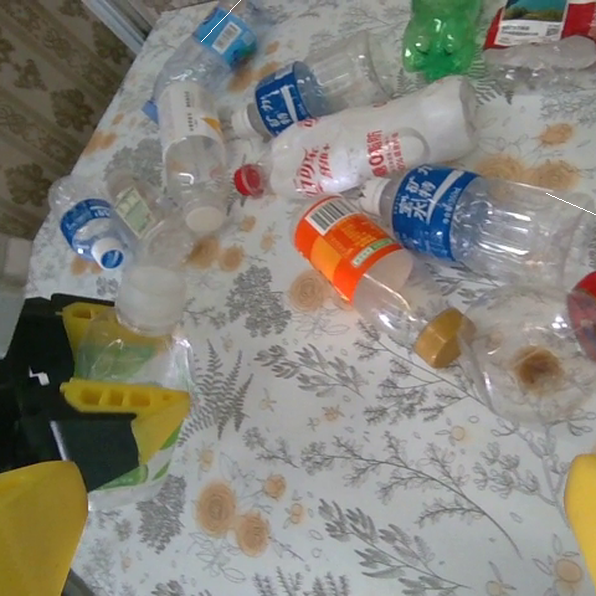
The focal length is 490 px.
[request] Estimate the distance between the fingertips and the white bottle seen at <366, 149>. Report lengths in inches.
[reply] 13.6
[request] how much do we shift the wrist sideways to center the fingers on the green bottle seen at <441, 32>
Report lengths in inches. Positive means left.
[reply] -4.0
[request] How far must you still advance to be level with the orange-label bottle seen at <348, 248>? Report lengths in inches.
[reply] 10.1
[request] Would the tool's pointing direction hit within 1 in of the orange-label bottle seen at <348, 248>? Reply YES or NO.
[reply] NO
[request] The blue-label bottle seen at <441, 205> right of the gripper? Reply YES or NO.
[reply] YES
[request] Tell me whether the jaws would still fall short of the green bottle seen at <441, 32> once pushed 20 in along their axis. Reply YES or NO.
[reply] NO
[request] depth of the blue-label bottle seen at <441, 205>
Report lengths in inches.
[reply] 12.5
